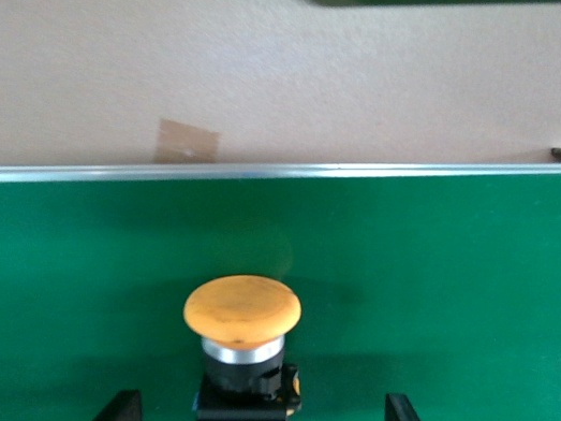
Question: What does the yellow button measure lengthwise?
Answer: 40 mm

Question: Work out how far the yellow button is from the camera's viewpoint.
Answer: 138 mm

